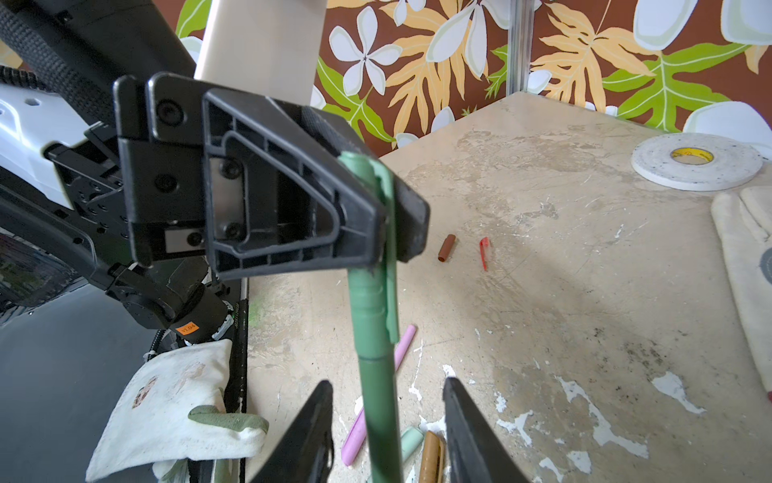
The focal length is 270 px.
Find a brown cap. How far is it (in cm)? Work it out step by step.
Pixel: (446, 248)
Edge pixels: (441, 261), (454, 234)
Size in the image = sqrt((454 - 441)^2 + (261 - 234)^2) = 30 px
Real size ≈ 4.4 cm
Depth = focal length * real size / size in the image = 270 * 4.4 / 30 = 39.6 cm
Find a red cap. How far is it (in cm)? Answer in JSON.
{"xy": [483, 252], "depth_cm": 36.1}
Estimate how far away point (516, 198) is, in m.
0.417
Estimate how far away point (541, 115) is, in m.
0.560
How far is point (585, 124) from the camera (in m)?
0.498
